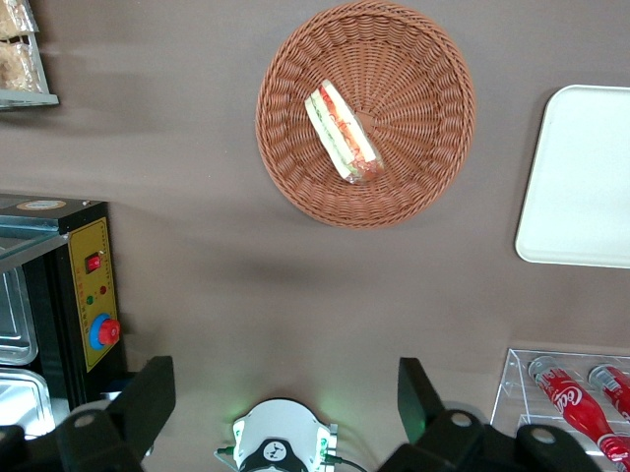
Scanning this image left to right, as in English, would you reach the red button located at (94, 263) after or before the centre?
1. after 2. before
2.
If you cropped rows off the bottom of the photo one at a time, which of the red button located at (94, 263) or the sandwich would disappear first?
1. the sandwich 2. the red button
2.
In a NumPy image array indexed as img[row, col] with row 0 at the top, is the row index of the red button located at (94, 263) smaller than that of the sandwich?
1. yes 2. no
2.
From the camera's view, to catch the red button located at (94, 263) before it topples sideways into the sandwich, put the support on its left or right side?
1. right 2. left
1.
